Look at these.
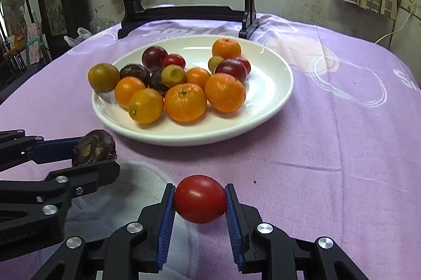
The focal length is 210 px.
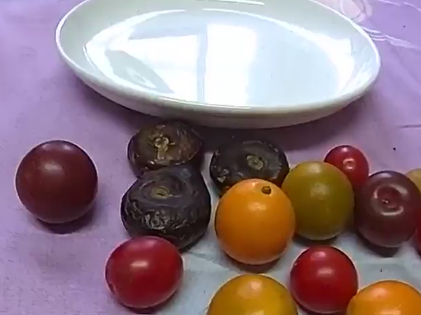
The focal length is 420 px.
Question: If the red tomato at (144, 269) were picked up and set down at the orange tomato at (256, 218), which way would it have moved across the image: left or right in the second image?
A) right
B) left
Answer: A)

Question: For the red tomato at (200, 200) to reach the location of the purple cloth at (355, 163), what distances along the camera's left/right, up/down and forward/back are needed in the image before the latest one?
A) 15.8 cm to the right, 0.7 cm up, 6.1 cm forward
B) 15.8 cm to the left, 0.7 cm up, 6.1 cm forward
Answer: A)

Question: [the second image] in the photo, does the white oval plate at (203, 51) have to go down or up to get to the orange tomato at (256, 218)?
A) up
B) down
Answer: B)

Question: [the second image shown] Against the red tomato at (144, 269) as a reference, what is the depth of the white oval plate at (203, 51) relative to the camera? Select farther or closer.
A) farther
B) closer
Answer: A)

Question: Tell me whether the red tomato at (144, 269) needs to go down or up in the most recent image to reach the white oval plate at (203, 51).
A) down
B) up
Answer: B)

